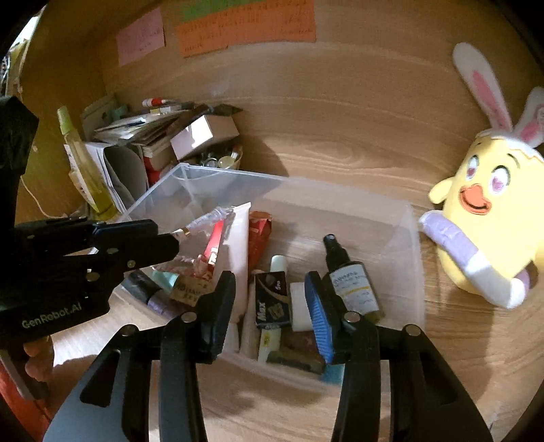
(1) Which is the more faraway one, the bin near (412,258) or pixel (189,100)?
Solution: Pixel (189,100).
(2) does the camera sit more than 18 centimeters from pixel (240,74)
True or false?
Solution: True.
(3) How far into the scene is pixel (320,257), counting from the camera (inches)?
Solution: 8.6 inches.
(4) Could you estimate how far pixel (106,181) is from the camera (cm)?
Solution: 23.6 centimeters.
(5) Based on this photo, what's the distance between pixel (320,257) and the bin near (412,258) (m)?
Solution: 0.105 meters.
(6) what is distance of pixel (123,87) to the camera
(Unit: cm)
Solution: 29.1 centimeters.
